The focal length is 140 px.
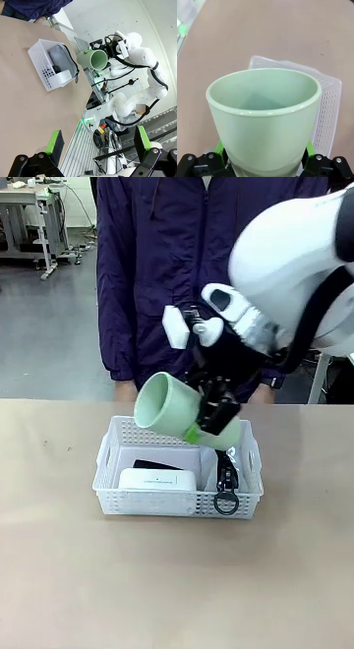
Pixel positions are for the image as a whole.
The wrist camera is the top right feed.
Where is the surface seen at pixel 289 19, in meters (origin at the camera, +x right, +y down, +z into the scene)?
(0.079, -0.220, 0.407)

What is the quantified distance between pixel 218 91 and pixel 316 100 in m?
0.073

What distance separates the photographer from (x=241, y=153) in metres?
0.081

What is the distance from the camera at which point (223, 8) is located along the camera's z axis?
0.396 meters

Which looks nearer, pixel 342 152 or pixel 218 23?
pixel 342 152

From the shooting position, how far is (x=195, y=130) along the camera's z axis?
0.308 metres

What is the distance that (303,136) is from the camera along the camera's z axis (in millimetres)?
81

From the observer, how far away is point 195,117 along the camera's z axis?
12.43 inches

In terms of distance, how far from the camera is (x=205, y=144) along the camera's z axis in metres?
0.304

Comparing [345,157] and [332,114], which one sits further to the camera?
[345,157]

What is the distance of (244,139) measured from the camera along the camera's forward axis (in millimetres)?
73

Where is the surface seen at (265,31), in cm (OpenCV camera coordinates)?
(0.1, -16.5, 38.7)

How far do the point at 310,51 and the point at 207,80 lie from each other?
295 millimetres

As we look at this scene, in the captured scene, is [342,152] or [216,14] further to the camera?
[216,14]

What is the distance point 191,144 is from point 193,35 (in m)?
0.310

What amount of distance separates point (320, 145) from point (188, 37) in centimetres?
46.6

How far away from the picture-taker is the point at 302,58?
0.379 m
